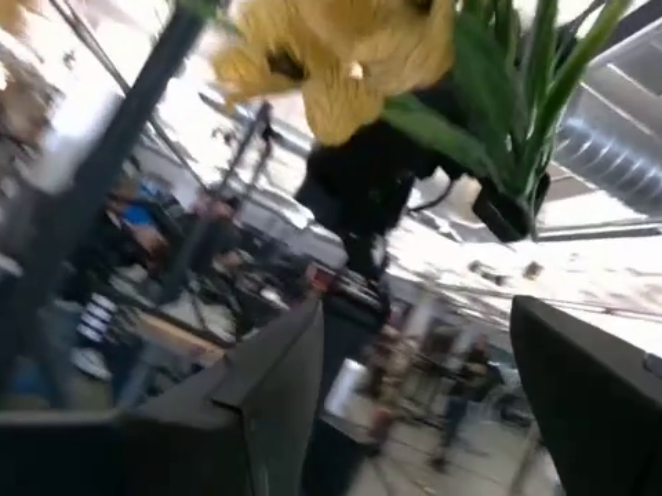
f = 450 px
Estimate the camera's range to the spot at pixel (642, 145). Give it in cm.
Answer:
259.2 centimeters
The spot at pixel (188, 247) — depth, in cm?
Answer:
210.9 centimeters
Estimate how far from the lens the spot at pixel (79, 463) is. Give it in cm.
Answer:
3.6 centimeters
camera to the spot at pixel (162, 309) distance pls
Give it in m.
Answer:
2.067 meters
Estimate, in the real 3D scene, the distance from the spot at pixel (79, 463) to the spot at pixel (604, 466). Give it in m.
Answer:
0.071 meters
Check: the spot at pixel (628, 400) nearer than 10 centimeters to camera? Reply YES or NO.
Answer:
YES
